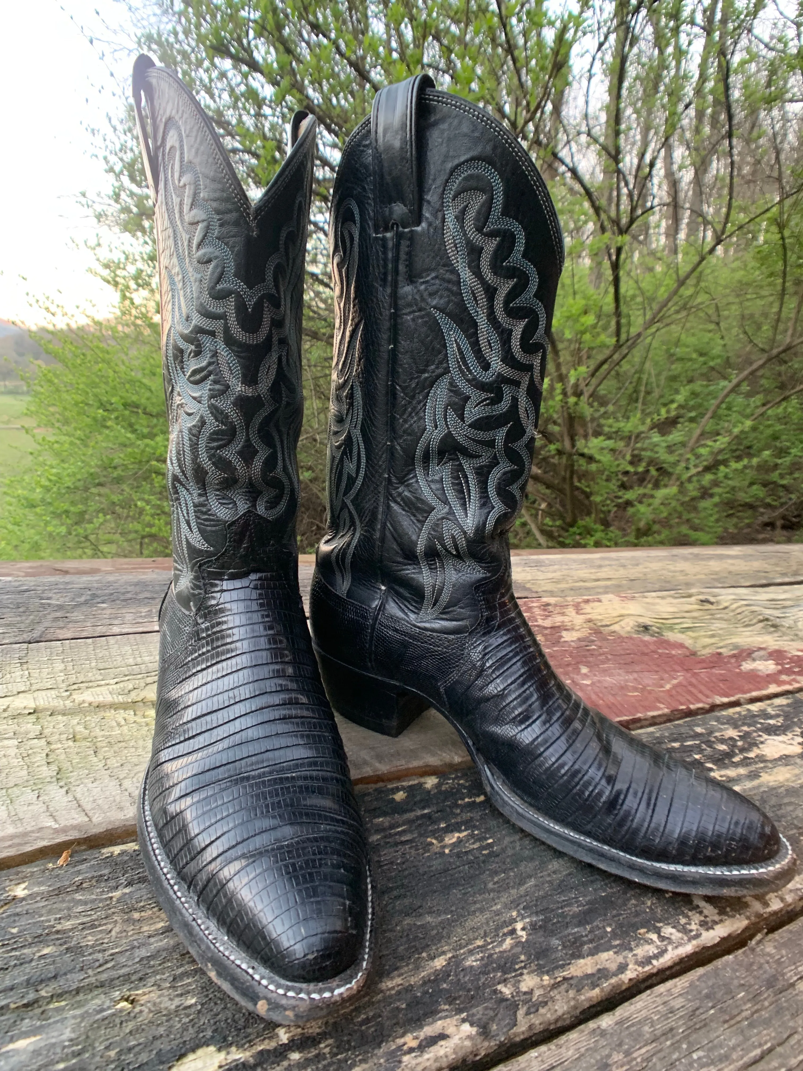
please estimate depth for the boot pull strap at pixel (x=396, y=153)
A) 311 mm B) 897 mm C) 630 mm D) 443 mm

A

